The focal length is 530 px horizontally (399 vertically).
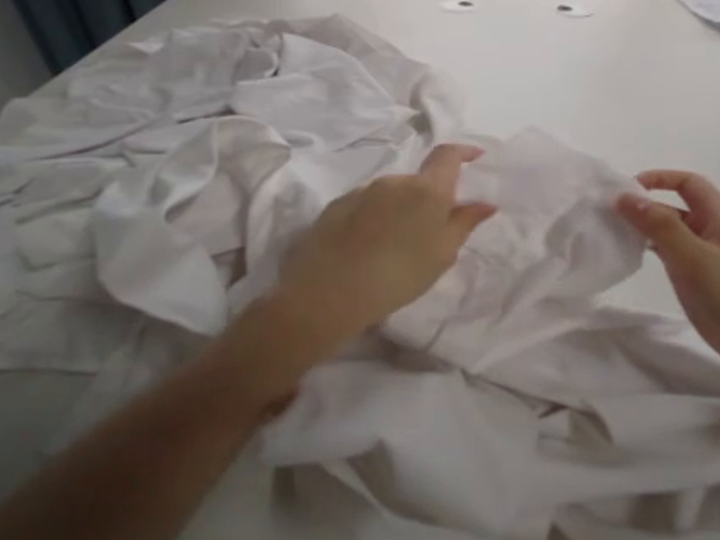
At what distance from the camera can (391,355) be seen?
0.318m

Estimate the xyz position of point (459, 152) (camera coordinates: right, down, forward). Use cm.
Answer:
(5.2, -8.0, 26.5)

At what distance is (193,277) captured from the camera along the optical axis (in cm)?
34.7

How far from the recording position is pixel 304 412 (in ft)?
0.809

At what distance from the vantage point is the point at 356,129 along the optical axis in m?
0.488

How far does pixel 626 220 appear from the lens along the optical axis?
269 millimetres

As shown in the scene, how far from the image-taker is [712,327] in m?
0.270

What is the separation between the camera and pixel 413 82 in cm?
57.2

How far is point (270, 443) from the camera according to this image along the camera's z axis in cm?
23.7

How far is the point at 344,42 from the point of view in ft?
1.915

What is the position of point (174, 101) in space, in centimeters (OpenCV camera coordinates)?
(-20.4, -24.1, 55.3)
